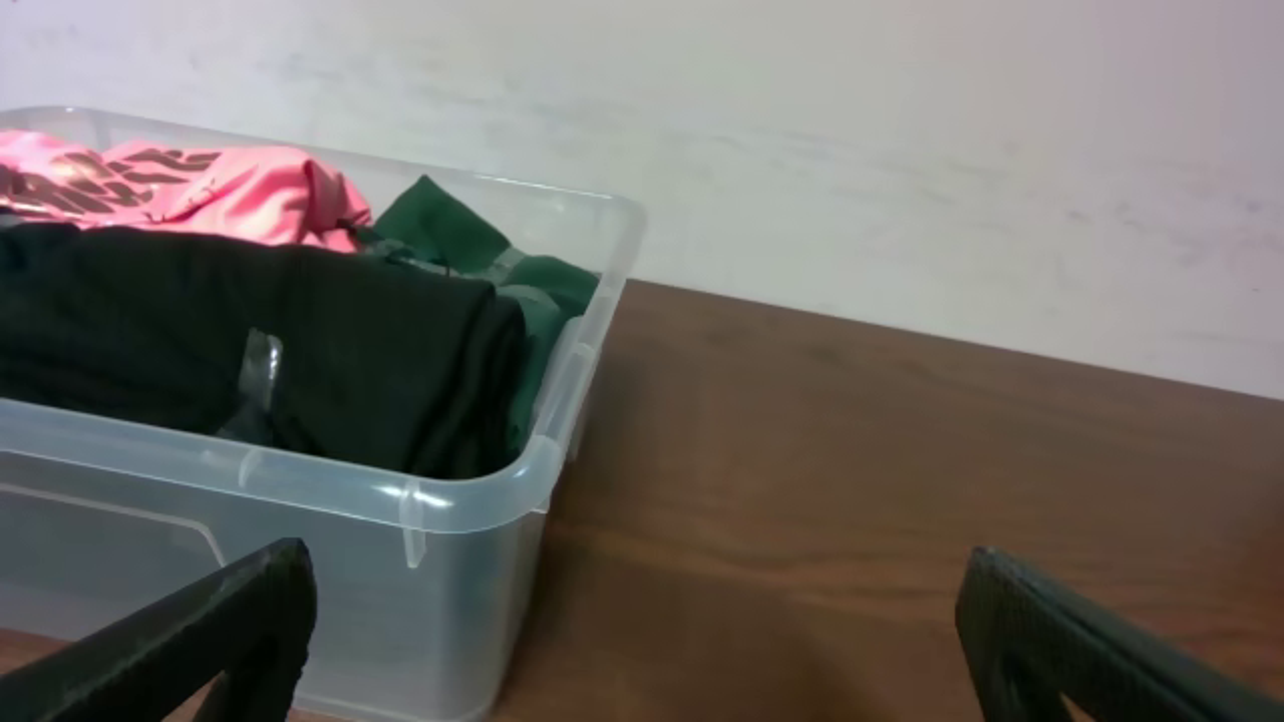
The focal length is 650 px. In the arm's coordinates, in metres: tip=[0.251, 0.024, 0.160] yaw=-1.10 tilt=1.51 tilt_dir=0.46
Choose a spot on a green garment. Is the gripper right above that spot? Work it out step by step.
Green garment: pixel (430, 233)
Spot straight below the gripper: below the picture
Gap right in the picture ≈ -0.109 m
Gap up in the picture ≈ 0.270 m
Picture right, in the arm's axes = (cos(yaw), sin(yaw)) = (cos(-1.10), sin(-1.10)) = (0.454, -0.891)
Picture up, in the arm's axes = (-sin(yaw), cos(yaw)) = (0.891, 0.454)
Move = gap right * picture right + gap up * picture up = -0.109 * (0.454, -0.891) + 0.270 * (0.891, 0.454) = (0.191, 0.220) m
Goal = tip + move = (0.251, 0.024) + (0.191, 0.220) = (0.442, 0.244) m
Length of the move = sqrt(0.191^2 + 0.220^2) = 0.291 m
Lined up (within 0.02 m)? 0.291 >= 0.02, so no
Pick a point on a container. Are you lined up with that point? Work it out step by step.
Container: pixel (141, 502)
Spot straight below the gripper: below the picture
Gap right in the picture ≈ -0.140 m
Gap up in the picture ≈ 0.079 m
Picture right, in the arm's axes = (cos(yaw), sin(yaw)) = (cos(-1.10), sin(-1.10)) = (0.454, -0.891)
Picture up, in the arm's axes = (-sin(yaw), cos(yaw)) = (0.891, 0.454)
Move = gap right * picture right + gap up * picture up = -0.140 * (0.454, -0.891) + 0.079 * (0.891, 0.454) = (0.007, 0.161) m
Goal = tip + move = (0.251, 0.024) + (0.007, 0.161) = (0.258, 0.185) m
Length of the move = sqrt(0.007^2 + 0.161^2) = 0.161 m
Lined up (within 0.02 m)? 0.161 >= 0.02, so no
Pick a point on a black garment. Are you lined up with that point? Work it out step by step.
Black garment: pixel (135, 307)
Spot straight below the gripper: below the picture
Gap right in the picture ≈ -0.177 m
Gap up in the picture ≈ 0.143 m
Picture right, in the arm's axes = (cos(yaw), sin(yaw)) = (cos(-1.10), sin(-1.10)) = (0.454, -0.891)
Picture up, in the arm's axes = (-sin(yaw), cos(yaw)) = (0.891, 0.454)
Move = gap right * picture right + gap up * picture up = -0.177 * (0.454, -0.891) + 0.143 * (0.891, 0.454) = (0.047, 0.223) m
Goal = tip + move = (0.251, 0.024) + (0.047, 0.223) = (0.298, 0.247) m
Length of the move = sqrt(0.047^2 + 0.223^2) = 0.228 m
Lined up (within 0.02 m)? 0.228 >= 0.02, so no
